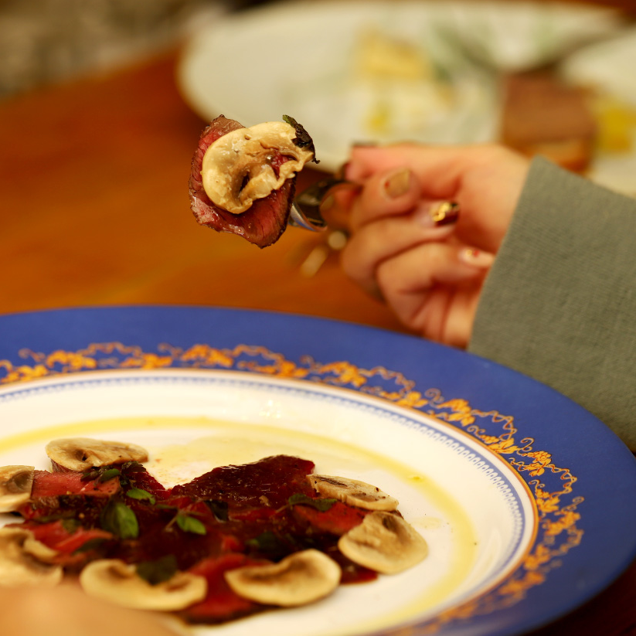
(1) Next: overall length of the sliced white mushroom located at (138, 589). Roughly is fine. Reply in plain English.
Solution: around 4 centimeters
